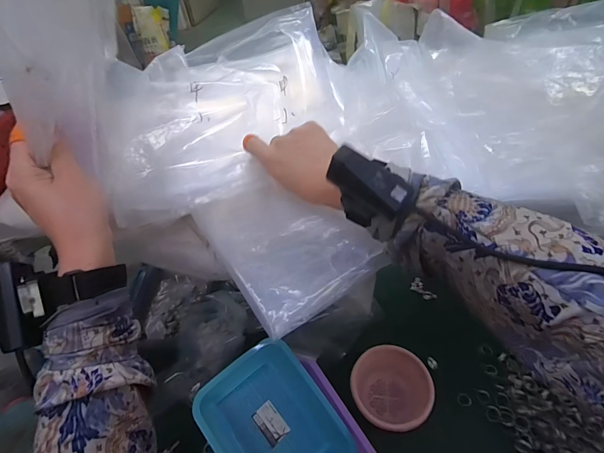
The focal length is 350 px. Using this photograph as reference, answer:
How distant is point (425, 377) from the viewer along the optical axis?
67.6 cm

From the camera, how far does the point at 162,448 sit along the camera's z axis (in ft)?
2.385

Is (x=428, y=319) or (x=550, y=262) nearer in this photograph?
(x=550, y=262)

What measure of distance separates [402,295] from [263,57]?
0.582 metres

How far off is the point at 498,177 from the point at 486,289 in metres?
0.196

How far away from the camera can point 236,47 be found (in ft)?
1.896

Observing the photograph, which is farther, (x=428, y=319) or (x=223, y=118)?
(x=428, y=319)

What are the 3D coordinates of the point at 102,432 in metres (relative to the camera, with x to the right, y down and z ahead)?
(-0.152, 0.157, 0.267)

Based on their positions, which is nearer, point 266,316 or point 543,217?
point 543,217

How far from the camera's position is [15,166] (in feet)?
0.926

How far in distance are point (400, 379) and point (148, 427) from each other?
57.1cm

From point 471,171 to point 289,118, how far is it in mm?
250

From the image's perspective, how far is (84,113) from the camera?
289 millimetres

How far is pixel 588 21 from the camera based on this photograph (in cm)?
61.6

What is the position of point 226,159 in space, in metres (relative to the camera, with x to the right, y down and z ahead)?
(-0.094, -0.083, 0.434)

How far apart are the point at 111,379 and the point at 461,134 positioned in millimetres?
473

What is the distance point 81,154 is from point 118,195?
0.224ft

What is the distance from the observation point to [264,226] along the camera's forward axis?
1.356 feet

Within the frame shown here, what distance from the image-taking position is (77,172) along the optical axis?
30.2cm

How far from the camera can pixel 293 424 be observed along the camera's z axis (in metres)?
0.678

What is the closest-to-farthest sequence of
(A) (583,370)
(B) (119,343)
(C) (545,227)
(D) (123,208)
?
1. (A) (583,370)
2. (C) (545,227)
3. (B) (119,343)
4. (D) (123,208)

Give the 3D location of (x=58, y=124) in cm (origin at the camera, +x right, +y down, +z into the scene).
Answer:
(-19.3, -8.1, 27.8)

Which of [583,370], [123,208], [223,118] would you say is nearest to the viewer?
[583,370]
